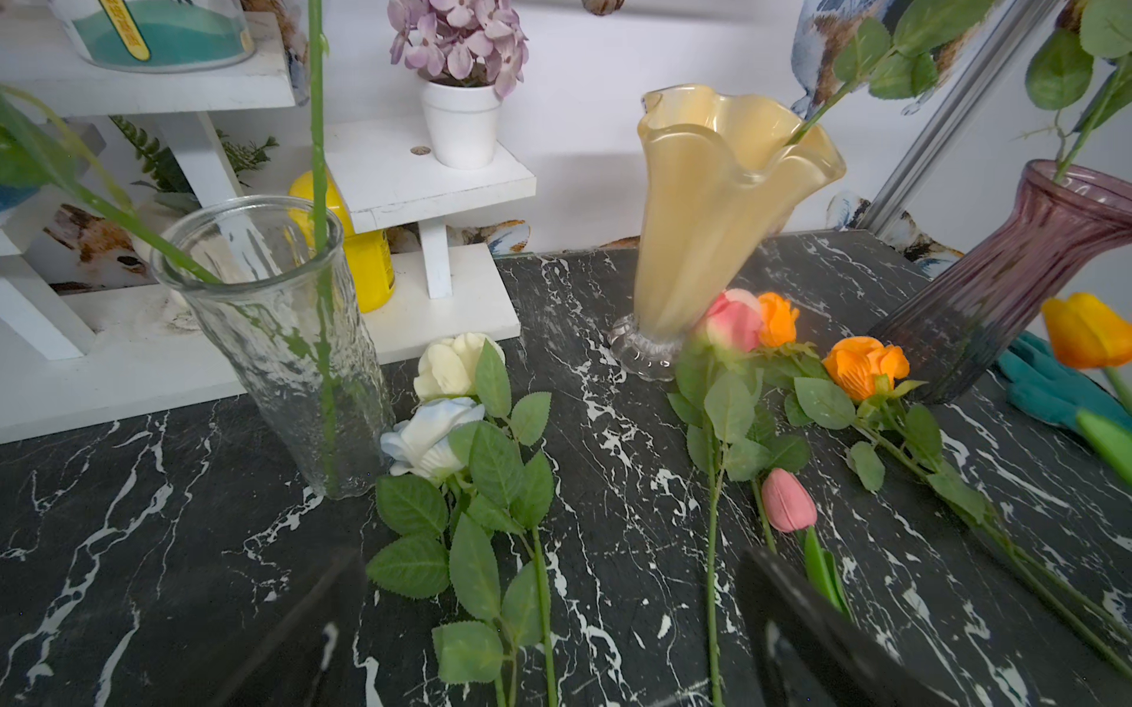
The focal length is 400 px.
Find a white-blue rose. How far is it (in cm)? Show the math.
Location: (414, 443)
Edge pixels: (391, 474), (483, 406)
Span in the image = sqrt((483 - 391)**2 + (474 - 406)**2) = 114 px
Physical span ~ 8.4 cm
Depth = focal length * physical span / span in the image = 400 * 8.4 / 114 = 29.5 cm
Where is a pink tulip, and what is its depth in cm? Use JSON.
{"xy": [792, 511], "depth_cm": 30.5}
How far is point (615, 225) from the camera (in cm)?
57.9
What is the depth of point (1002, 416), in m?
0.43
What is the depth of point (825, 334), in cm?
49.4
